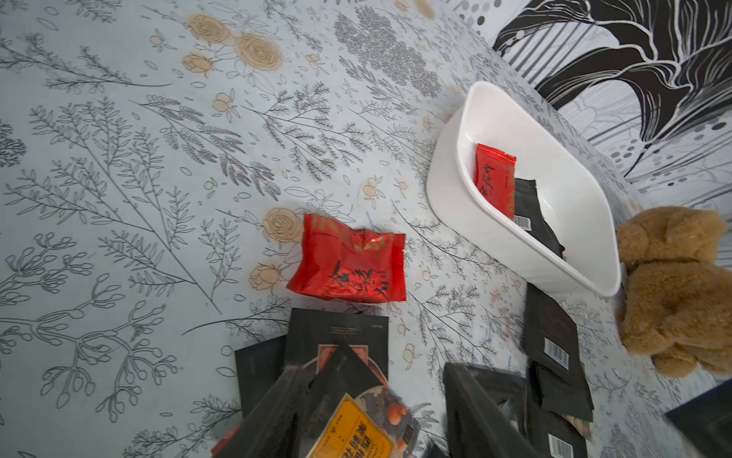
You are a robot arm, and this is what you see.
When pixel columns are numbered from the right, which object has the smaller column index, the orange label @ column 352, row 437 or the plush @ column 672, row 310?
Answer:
the plush
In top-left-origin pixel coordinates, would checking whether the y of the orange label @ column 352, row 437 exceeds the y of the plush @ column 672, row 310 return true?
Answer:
yes
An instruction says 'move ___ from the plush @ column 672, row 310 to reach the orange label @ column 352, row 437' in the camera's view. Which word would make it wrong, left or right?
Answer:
right
